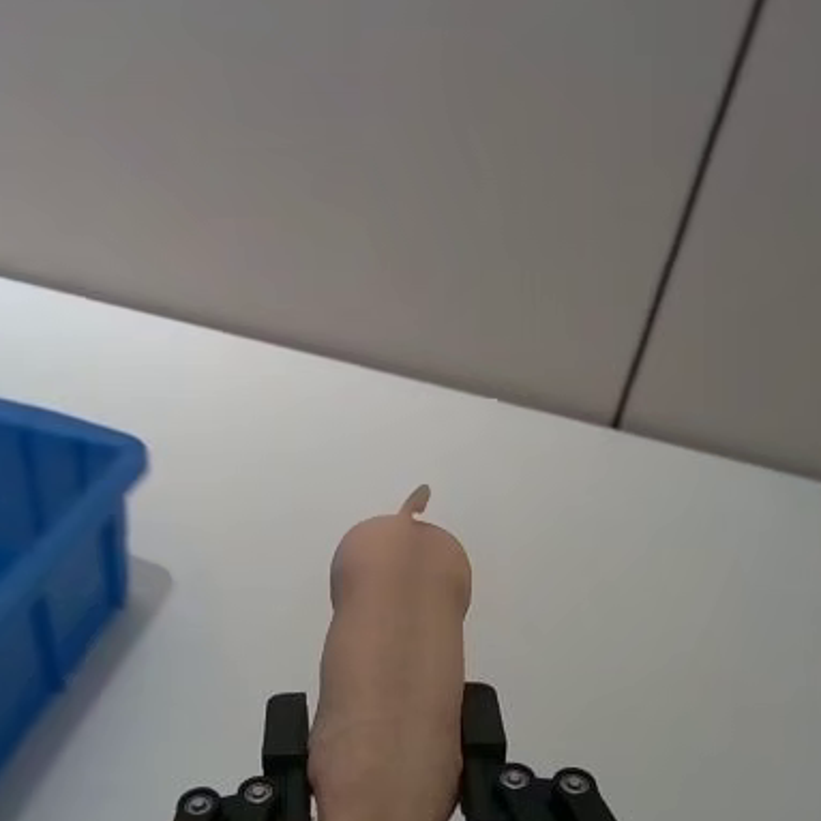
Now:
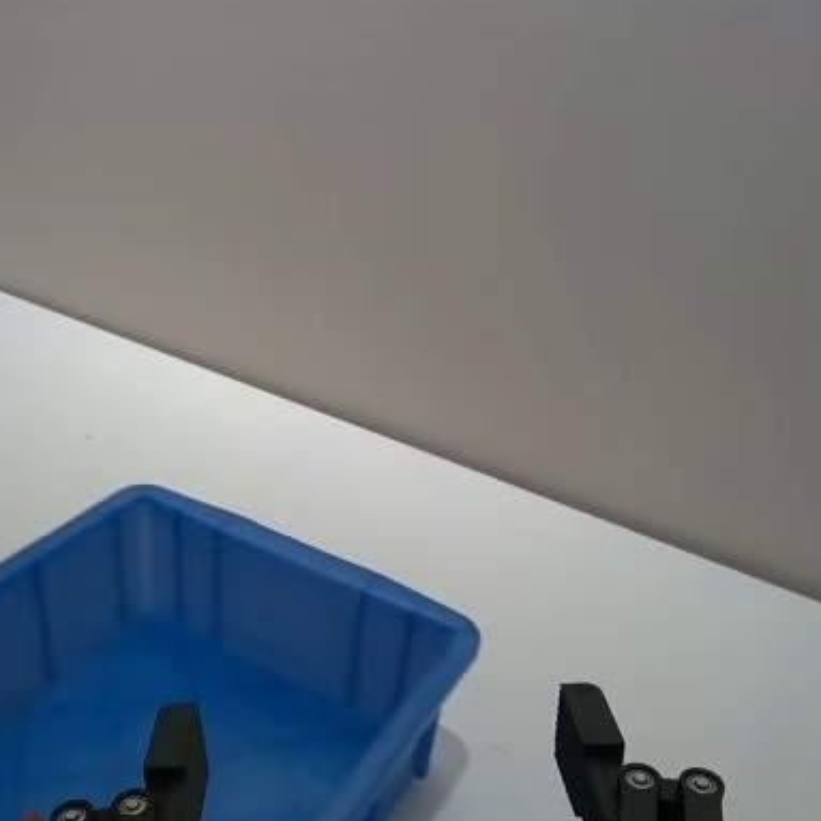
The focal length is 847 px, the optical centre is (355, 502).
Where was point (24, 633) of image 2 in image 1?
out of view
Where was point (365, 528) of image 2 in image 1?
[68, 389]
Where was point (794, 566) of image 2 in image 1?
[497, 373]
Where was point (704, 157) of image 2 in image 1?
out of view
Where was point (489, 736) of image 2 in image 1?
[195, 562]
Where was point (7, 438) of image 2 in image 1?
out of view
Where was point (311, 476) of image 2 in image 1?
[8, 346]
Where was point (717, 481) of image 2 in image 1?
[416, 298]
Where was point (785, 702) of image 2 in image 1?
[486, 491]
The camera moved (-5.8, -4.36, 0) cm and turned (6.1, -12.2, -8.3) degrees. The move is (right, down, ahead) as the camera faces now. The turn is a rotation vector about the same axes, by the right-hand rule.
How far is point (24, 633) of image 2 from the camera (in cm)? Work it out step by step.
Same point in image 1: out of view, so can't triangulate
Estimated depth ≈ 34.9 cm
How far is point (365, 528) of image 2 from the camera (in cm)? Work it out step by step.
Same point in image 1: (68, 389)
Lens distortion: small
Without the rotation = (68, 389) rotated by (-6.1, 12.2, 8.3) degrees = (271, 458)
Shift in x = 271 - 365 = -94 px
Pixels from centre = 271 - 355 = -84 px
Depth = (focal length * move right - pixels from centre * move ahead) / shift = (847 * (-5.8) - (-84) * 0) / (-94) = (-4912.6 - 0) / (-94) = -4912.6 / (-94) = 52.3 cm
